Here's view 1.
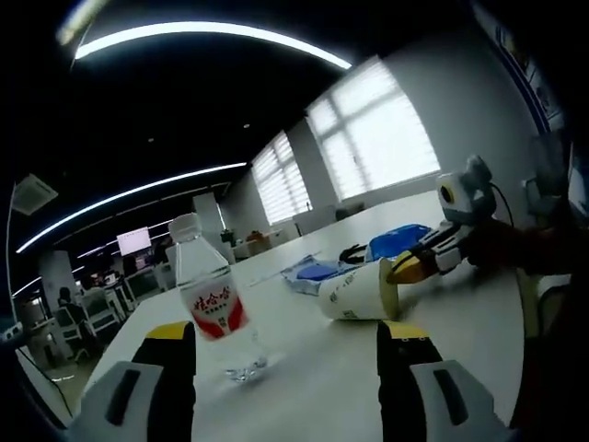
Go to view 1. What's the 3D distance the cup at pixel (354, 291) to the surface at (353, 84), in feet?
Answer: 9.5 ft
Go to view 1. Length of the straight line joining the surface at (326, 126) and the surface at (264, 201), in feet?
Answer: 8.1 ft
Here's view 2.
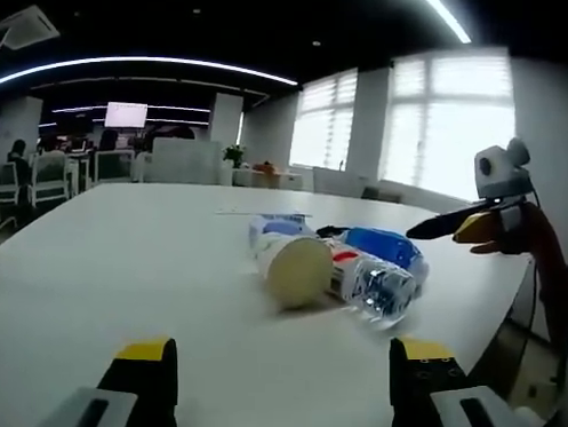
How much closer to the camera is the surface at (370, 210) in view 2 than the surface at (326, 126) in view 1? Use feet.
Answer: 5.3 ft
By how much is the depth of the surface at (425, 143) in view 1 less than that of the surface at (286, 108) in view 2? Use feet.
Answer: 11.3 ft
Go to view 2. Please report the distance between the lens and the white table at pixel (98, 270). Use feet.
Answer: 0.8 ft
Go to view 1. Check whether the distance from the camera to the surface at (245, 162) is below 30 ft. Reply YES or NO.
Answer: YES
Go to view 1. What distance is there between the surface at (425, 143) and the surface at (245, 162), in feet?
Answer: 12.9 ft
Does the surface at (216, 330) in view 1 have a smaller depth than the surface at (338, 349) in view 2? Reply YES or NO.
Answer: YES
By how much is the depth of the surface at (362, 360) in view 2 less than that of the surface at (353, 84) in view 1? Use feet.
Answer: 6.0 ft
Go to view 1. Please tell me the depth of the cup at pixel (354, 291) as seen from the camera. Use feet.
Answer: 0.6 ft
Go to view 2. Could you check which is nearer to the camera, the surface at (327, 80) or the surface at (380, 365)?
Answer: the surface at (380, 365)
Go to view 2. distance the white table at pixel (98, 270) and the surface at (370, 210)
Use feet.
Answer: 3.4 ft
